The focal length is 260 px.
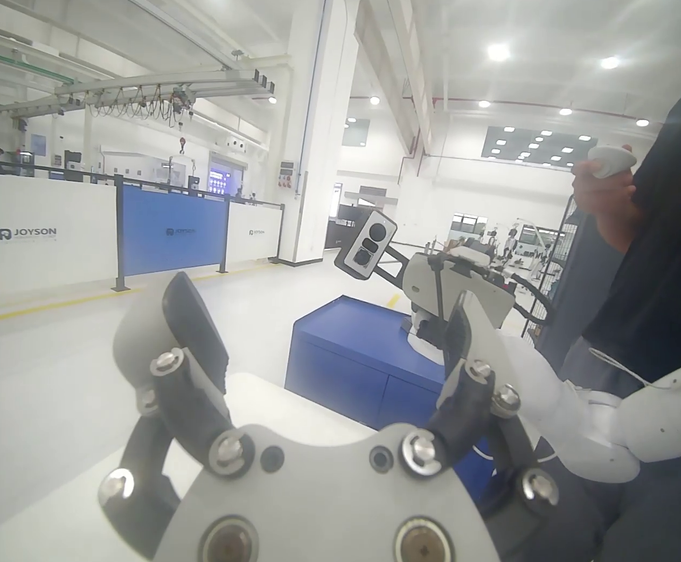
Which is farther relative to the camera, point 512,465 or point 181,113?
point 181,113

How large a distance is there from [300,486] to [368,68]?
6942 mm

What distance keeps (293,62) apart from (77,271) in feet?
13.942

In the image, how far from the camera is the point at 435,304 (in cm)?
16.1

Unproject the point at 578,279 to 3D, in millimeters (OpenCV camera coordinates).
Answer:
(1510, -6, 1597)

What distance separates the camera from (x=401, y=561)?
0.140 ft

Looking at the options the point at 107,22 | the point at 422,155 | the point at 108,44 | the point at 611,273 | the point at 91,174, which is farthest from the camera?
the point at 422,155

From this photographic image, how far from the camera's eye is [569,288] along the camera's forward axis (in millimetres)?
1657

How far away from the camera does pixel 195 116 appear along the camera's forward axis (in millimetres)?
4949

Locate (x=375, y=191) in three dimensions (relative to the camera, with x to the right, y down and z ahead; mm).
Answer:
(997, -2581, 7401)

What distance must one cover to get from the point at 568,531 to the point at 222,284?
3517 millimetres

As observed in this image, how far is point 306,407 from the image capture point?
66.6cm

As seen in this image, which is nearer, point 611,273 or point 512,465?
point 512,465

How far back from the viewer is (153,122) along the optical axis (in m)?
4.574

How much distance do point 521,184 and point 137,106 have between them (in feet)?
28.034

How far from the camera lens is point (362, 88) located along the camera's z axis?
606.5cm

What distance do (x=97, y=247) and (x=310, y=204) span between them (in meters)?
3.045

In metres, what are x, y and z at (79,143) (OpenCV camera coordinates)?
(-5.143, -2.709, 4.510)

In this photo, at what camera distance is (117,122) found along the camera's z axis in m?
4.355

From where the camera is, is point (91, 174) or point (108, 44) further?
point (108, 44)

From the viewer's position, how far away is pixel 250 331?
226.1cm

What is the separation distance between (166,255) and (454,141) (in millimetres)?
7318

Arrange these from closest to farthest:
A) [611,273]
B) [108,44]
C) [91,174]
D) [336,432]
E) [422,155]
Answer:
[336,432] < [611,273] < [91,174] < [108,44] < [422,155]
